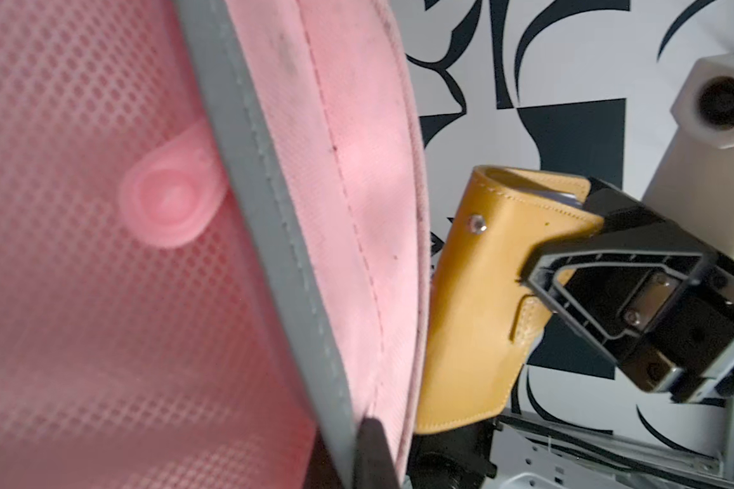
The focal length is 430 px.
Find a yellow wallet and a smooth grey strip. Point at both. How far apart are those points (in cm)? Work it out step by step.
Yellow wallet: at (490, 317), depth ≈ 18.4 cm
Smooth grey strip: at (219, 63), depth ≈ 5.8 cm
Offset in the image plane ≈ 10.2 cm
Depth offset = 18.4 − 5.8 = 12.6 cm
Total distance = √(offset in the image plane² + depth offset²) = √(10.2² + 12.6²) = 16.2 cm
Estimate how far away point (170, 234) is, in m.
0.064
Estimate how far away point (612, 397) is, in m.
0.697
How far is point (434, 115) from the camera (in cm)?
67.2
